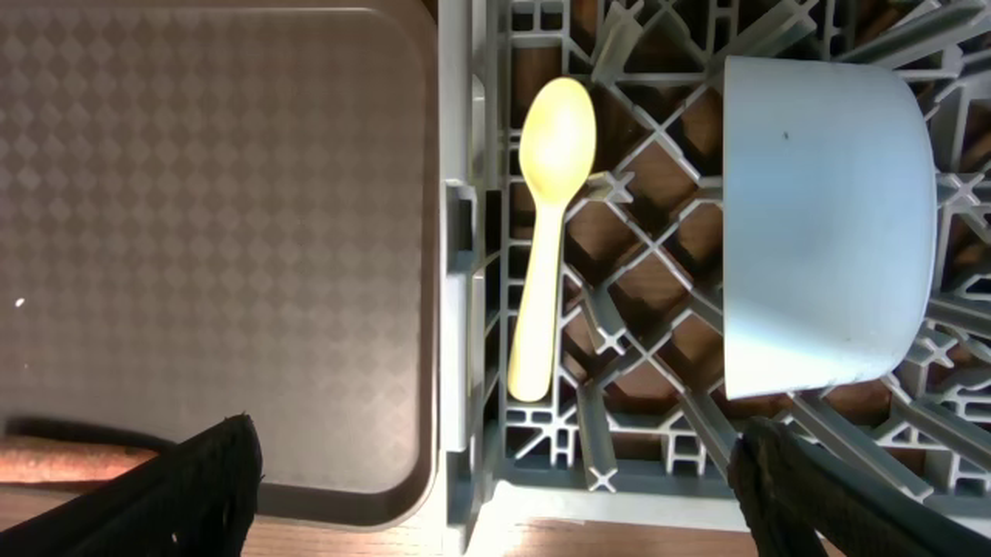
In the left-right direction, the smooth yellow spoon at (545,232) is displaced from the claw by 2.4 cm right.
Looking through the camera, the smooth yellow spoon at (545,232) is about 23.2 cm away.
